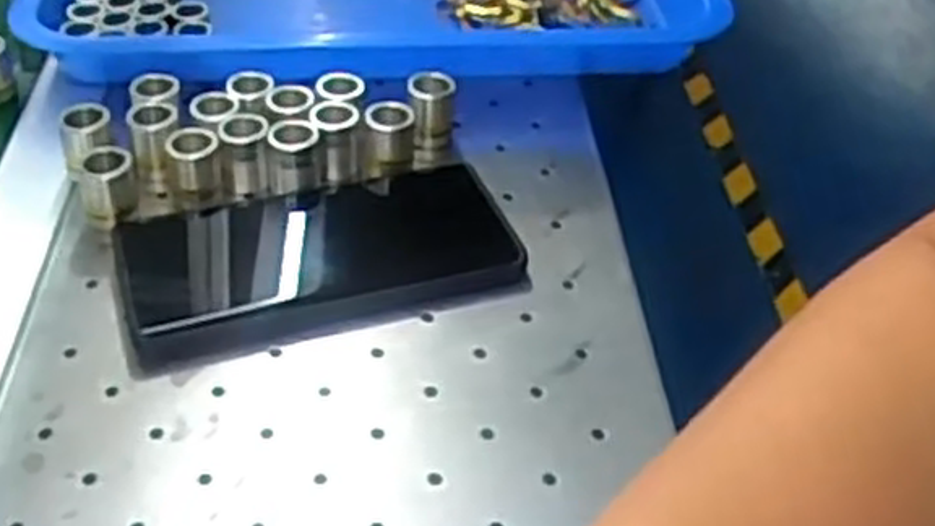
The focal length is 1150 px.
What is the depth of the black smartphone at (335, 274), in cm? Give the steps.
Edge pixels: (119, 301), (505, 217)
Physical size across the line of sight ≈ 16.8 cm
Apparent size = √((505 - 119)² + (301 - 217)²) = 395 px
Distance from the camera = focal length · physical size / apparent size = 1150 · 16.8 / 395 = 48.9 cm
